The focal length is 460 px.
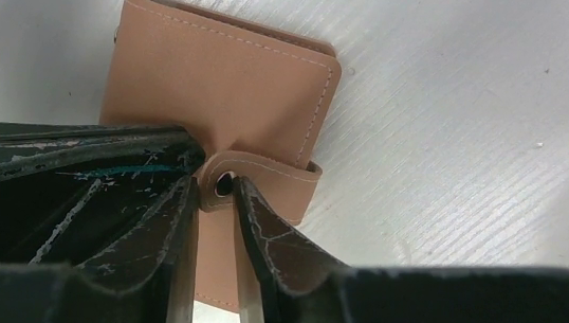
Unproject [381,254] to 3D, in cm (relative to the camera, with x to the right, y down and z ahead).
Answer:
(3.6, 3.5, 18.3)

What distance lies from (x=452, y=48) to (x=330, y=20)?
0.040 metres

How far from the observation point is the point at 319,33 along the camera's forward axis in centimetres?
15.4

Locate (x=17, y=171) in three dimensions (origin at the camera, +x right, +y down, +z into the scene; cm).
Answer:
(-6.6, 0.3, 10.4)

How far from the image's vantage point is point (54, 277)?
3.2 cm

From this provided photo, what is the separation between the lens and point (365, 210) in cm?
17.7

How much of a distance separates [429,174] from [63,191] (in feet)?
0.400

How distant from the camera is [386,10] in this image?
0.150 m

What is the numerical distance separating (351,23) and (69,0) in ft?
0.331

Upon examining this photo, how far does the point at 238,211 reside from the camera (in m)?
0.117

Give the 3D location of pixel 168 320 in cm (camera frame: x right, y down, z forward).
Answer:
(-1.7, 2.3, 6.5)

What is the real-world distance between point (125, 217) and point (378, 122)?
9.1cm

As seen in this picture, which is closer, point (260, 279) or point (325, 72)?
point (260, 279)

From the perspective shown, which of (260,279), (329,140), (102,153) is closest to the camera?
(260,279)

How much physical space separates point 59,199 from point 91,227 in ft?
0.047

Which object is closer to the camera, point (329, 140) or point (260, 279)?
point (260, 279)

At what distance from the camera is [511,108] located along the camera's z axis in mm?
160

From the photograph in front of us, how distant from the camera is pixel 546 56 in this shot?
153 mm

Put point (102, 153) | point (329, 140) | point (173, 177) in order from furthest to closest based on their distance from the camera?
point (329, 140), point (173, 177), point (102, 153)

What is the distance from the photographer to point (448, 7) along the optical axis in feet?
0.490

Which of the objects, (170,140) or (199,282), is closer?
(170,140)

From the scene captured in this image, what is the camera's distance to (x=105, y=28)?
0.517 feet

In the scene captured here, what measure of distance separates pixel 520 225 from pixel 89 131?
150 millimetres
